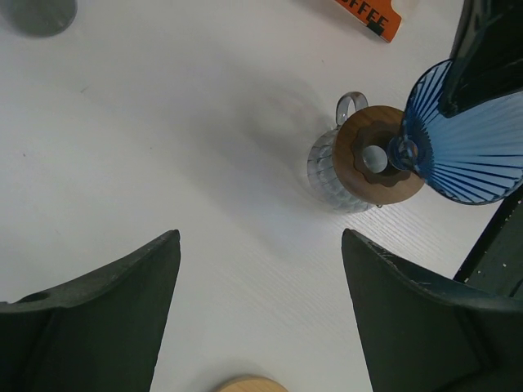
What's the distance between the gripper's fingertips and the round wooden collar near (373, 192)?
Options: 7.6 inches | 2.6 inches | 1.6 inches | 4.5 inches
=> 7.6 inches
